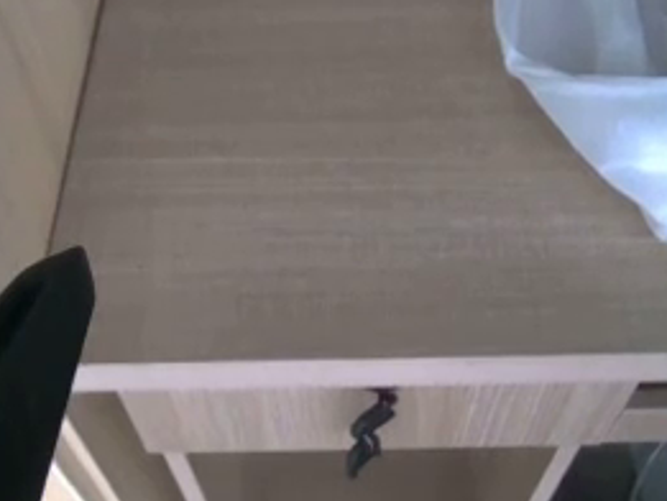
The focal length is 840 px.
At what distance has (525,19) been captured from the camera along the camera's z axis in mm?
509

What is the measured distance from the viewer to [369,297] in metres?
0.427

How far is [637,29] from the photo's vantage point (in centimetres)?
52.5

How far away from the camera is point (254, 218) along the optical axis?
1.499 ft

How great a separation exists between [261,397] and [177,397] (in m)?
0.047

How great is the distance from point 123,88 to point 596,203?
28.2 cm

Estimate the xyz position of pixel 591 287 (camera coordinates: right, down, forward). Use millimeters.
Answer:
(130, 20, 431)

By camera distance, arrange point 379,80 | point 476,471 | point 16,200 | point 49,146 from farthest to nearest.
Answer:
point 476,471
point 379,80
point 49,146
point 16,200

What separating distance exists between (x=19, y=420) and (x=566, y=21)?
1.569 feet

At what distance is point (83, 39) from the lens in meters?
0.522

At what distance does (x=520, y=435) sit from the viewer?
51.9 centimetres

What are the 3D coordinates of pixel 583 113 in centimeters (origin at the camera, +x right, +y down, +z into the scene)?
(12.8, -6.8, 44.1)

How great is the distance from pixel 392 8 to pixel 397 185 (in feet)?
0.496

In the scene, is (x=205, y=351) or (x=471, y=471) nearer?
(x=205, y=351)

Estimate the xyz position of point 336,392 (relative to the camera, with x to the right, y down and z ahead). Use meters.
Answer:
(0.001, 0.078, 0.456)

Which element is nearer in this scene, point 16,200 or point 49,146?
point 16,200

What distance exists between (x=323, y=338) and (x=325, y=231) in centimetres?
6.6

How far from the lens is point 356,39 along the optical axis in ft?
1.789

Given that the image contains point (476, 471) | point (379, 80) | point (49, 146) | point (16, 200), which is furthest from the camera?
point (476, 471)

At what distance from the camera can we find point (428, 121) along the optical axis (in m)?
0.503

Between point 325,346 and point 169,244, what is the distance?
4.04 inches

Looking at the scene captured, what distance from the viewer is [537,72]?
0.468m

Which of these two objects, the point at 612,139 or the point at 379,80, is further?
the point at 379,80
